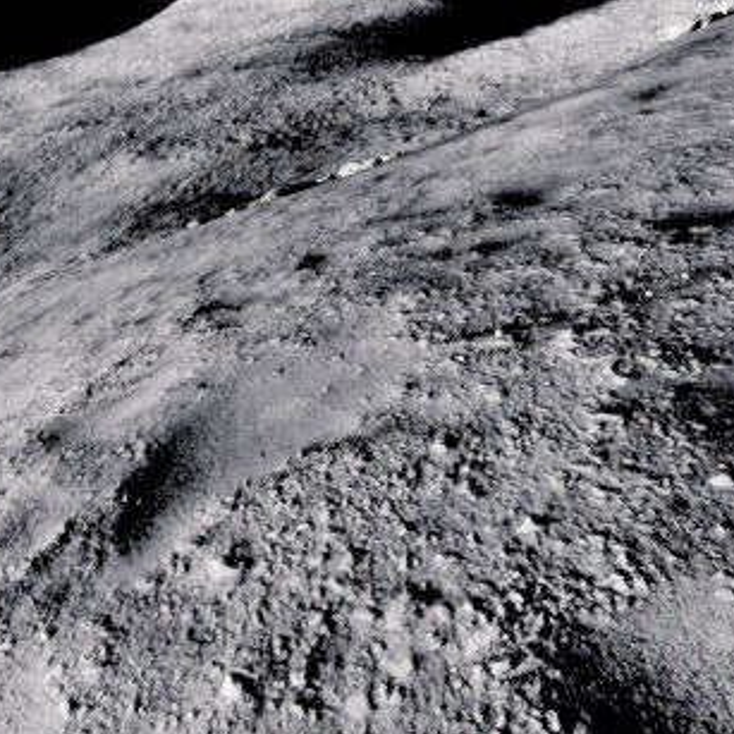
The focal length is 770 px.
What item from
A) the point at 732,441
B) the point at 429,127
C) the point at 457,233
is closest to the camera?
the point at 732,441

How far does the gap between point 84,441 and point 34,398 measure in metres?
2.24

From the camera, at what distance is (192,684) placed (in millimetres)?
2187

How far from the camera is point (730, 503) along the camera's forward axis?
2075 mm

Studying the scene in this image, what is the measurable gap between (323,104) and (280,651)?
64176mm

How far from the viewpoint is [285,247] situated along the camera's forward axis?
8501 millimetres

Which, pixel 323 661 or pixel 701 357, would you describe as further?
pixel 701 357

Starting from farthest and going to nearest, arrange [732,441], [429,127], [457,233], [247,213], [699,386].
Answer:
[429,127], [247,213], [457,233], [699,386], [732,441]

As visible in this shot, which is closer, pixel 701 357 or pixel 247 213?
pixel 701 357

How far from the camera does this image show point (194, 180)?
49730mm

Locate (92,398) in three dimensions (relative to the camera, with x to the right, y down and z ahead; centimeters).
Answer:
(-197, 19, 545)

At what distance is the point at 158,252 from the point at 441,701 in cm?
1322

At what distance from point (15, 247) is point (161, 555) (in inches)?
1927

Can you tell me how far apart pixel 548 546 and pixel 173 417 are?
101 inches

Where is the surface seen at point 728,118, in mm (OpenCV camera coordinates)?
(3073, -2158, 6499)

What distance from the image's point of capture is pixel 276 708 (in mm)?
2001

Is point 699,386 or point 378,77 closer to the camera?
point 699,386

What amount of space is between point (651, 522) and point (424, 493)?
0.74 m

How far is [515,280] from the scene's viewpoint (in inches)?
170

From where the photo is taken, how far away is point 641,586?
193 centimetres

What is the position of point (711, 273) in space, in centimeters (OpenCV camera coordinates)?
(149, -44, 345)

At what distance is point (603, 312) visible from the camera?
347 cm

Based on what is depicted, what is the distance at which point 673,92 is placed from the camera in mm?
8701
